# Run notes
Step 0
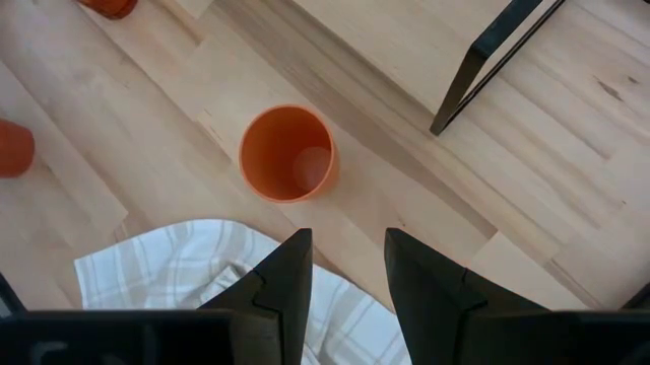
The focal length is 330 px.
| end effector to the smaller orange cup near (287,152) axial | 23.5 centimetres |
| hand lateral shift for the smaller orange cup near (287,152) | Left 4.6 centimetres |
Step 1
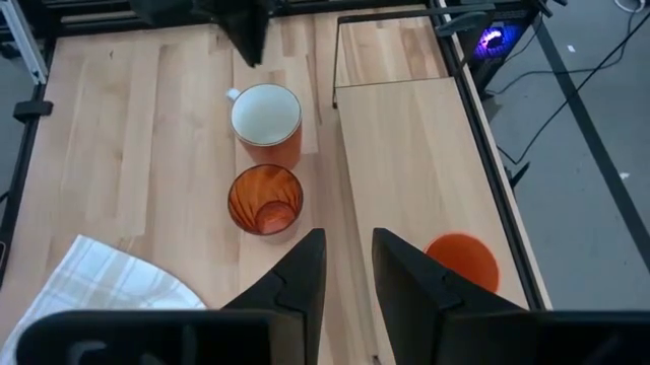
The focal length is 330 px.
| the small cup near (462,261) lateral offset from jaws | Right 14.8 centimetres |
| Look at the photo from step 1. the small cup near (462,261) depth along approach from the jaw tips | 22.5 centimetres |
